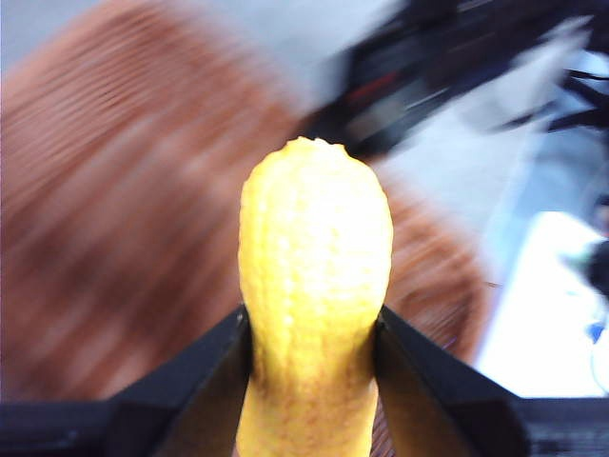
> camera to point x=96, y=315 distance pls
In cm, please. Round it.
It's roughly 26 cm from the lens.
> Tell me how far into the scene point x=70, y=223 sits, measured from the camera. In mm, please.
The camera is 272 mm from point x=70, y=223.
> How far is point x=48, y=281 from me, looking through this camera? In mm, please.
Estimated at 259 mm.
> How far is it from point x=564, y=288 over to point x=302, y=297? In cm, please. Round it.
approx 40 cm
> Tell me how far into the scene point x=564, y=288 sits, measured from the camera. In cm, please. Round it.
Looks like 42 cm.
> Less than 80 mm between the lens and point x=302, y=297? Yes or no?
No
